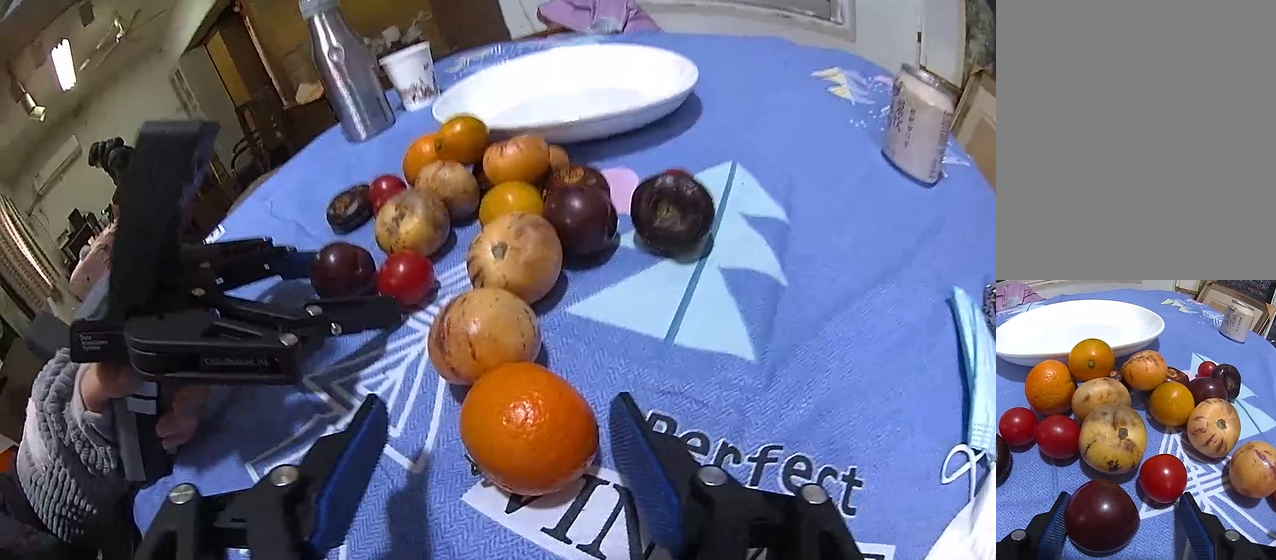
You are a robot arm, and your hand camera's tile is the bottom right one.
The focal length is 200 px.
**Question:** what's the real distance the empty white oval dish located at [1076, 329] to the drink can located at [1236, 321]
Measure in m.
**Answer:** 0.322 meters

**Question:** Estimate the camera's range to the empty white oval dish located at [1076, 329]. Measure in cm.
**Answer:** 27.5 centimeters

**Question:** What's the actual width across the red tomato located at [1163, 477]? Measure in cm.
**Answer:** 3.1 centimeters

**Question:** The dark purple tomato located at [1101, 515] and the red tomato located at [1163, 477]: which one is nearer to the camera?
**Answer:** the dark purple tomato

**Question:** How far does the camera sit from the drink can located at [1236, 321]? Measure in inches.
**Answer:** 12.3 inches

